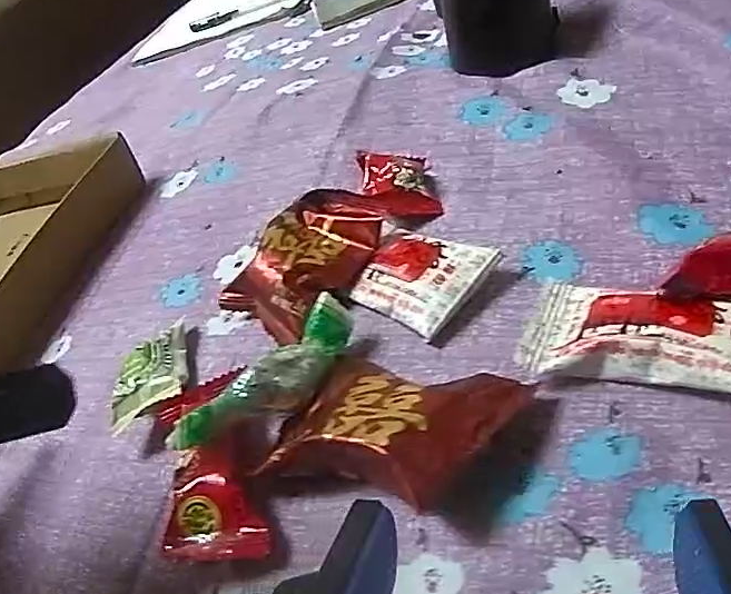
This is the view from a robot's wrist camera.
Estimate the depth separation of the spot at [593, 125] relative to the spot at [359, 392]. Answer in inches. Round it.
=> 3
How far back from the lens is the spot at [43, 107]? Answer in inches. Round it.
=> 57
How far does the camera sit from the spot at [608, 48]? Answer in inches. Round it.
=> 13
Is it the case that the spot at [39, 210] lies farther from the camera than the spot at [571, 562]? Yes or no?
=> Yes.
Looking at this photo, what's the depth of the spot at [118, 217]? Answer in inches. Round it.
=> 15
